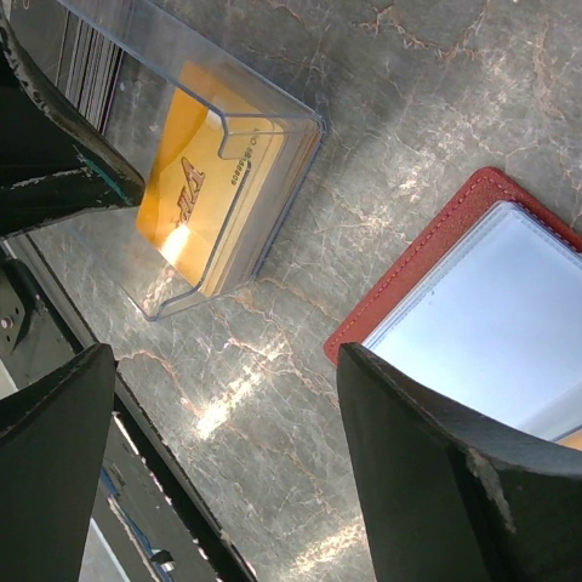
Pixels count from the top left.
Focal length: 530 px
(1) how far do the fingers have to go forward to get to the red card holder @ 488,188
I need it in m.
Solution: 0.058 metres
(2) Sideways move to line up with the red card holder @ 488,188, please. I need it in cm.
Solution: right 8.8 centimetres
